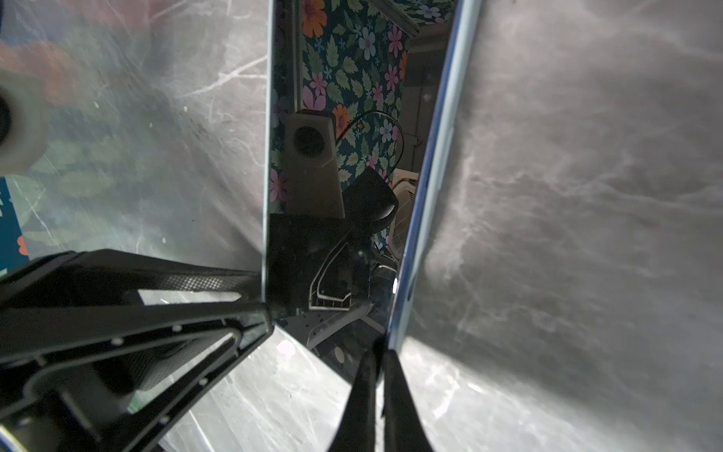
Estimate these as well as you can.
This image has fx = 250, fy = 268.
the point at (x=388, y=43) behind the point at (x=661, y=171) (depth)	3 inches.
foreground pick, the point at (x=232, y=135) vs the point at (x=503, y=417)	The point at (x=503, y=417).
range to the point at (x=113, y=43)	6 inches.
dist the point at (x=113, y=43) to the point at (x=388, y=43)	7 inches.
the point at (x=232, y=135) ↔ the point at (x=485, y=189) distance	5 inches.
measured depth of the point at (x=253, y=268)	6 inches.
